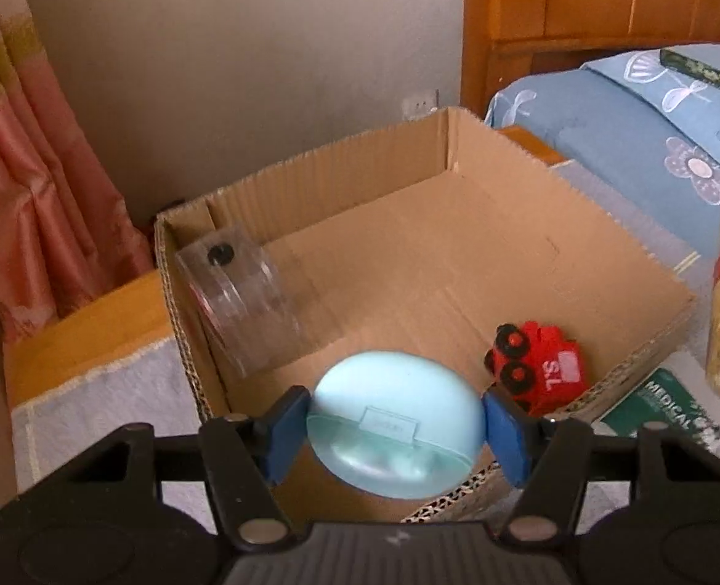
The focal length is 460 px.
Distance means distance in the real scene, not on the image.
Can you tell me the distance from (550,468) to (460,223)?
0.286 meters

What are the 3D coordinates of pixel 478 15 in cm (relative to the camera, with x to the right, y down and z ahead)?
(19.6, -48.2, 67.1)

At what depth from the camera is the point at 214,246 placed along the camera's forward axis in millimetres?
237

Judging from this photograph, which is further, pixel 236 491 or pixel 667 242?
pixel 667 242

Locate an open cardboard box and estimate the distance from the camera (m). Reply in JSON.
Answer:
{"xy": [526, 219], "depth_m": 0.321}

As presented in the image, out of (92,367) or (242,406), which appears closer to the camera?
(242,406)

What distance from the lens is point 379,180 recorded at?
0.362 m

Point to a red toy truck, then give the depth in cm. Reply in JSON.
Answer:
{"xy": [536, 370], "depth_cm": 22.5}

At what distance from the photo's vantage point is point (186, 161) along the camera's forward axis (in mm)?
826

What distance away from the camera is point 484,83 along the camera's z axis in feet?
2.432

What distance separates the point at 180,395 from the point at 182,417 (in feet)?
0.051

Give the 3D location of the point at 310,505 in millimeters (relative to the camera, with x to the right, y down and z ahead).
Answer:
(-27, 109, 216)

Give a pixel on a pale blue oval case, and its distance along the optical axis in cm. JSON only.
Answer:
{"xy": [394, 423], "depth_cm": 13.0}

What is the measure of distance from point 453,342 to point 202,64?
69.9cm

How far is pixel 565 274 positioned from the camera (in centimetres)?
29.0

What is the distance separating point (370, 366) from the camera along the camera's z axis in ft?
0.467

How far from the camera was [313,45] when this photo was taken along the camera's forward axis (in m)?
0.760

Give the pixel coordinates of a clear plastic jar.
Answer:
(240,299)

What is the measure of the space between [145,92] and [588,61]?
82.4 cm

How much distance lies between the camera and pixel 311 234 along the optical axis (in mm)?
350

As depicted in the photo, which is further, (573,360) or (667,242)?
(667,242)
